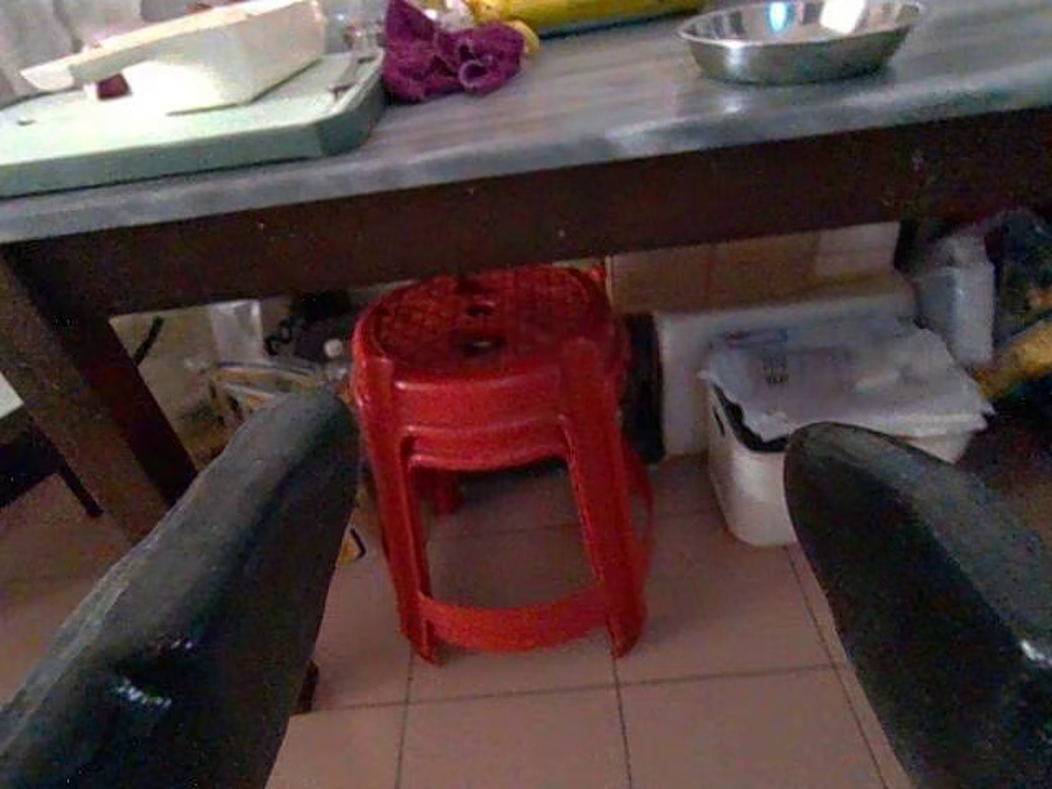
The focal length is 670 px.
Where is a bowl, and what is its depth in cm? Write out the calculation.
Position in the image: (834, 40)
Endpoints: (689, 45), (903, 40)
Apparent size = √((903 − 689)² + (45 − 40)²) = 214 px
Real size ≈ 12.6 cm
Distance from the camera = focal length × real size ÷ apparent size = 670 × 12.6 ÷ 214 = 39.4 cm
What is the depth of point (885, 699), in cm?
7.7
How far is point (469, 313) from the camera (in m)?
0.757
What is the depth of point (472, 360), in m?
0.679
